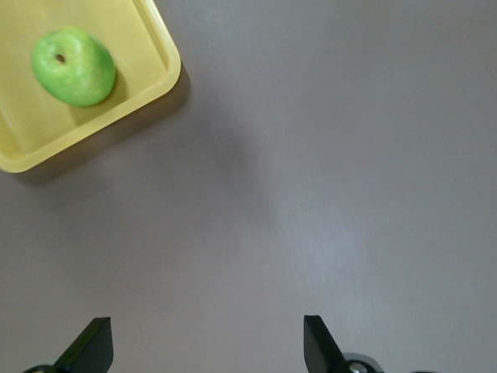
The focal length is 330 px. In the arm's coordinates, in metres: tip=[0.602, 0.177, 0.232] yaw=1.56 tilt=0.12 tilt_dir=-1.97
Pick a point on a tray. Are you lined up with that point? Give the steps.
Tray: pixel (93, 131)
Where the gripper would land: (239, 237)
Gap right in the image ≈ -0.165 m
Gap up in the image ≈ 0.129 m
Image right, in the arm's axes = (cos(yaw), sin(yaw)) = (cos(1.56), sin(1.56)) = (0.011, 1.000)
Image up, in the arm's axes = (-sin(yaw), cos(yaw)) = (-1.000, 0.011)
Move = gap right × image right + gap up × image up = -0.165 × (0.011, 1.000) + 0.129 × (-1.000, 0.011) = (-0.131, -0.164) m
New position = tip + move = (0.602, 0.177) + (-0.131, -0.164) = (0.471, 0.013) m
Length of the move = √((-0.131)² + (-0.164)²) = 0.210 m
Lined up (within 0.02 m)? 0.210 ≥ 0.02, so no
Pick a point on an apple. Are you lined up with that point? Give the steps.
Apple: pixel (73, 65)
Where the gripper would land: (239, 237)
Gap right in the image ≈ -0.159 m
Gap up in the image ≈ 0.189 m
Image right, in the arm's axes = (cos(yaw), sin(yaw)) = (cos(1.56), sin(1.56)) = (0.011, 1.000)
Image up, in the arm's axes = (-sin(yaw), cos(yaw)) = (-1.000, 0.011)
Move = gap right × image right + gap up × image up = -0.159 × (0.011, 1.000) + 0.189 × (-1.000, 0.011) = (-0.191, -0.157) m
New position = tip + move = (0.602, 0.177) + (-0.191, -0.157) = (0.411, 0.020) m
Length of the move = √((-0.191)² + (-0.157)²) = 0.247 m
Lined up (within 0.02 m)? 0.247 ≥ 0.02, so no
